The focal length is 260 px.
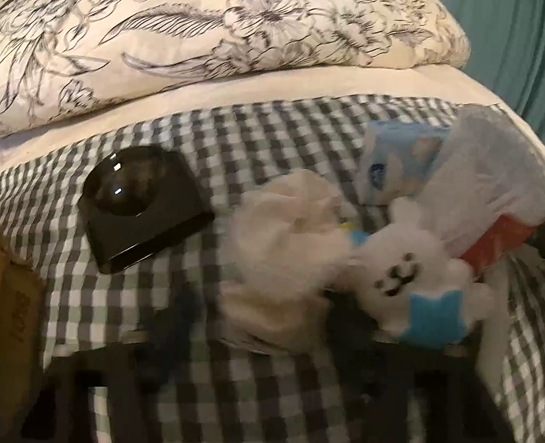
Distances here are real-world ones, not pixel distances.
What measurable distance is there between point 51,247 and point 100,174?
0.268ft

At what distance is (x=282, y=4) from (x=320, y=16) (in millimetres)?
48

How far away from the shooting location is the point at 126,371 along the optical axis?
0.192 feet

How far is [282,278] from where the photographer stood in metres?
0.092

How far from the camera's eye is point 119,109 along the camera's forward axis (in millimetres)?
235

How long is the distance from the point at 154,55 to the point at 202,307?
25.0 centimetres

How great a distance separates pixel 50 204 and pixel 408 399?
0.813 ft

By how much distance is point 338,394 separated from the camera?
0.093m

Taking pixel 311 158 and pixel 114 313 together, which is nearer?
pixel 114 313

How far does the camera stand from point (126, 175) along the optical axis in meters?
0.117

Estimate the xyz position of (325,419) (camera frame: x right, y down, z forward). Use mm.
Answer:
(25, 86, 86)

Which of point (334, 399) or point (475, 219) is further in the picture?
point (334, 399)

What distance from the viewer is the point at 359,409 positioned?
88mm

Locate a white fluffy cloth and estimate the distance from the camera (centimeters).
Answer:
(289, 253), 9.4 centimeters

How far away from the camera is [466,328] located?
0.067 metres

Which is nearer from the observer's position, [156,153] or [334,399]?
[334,399]

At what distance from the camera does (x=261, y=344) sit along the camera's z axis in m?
0.105

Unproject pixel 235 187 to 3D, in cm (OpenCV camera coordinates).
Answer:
(-2.3, -2.1, 16.1)
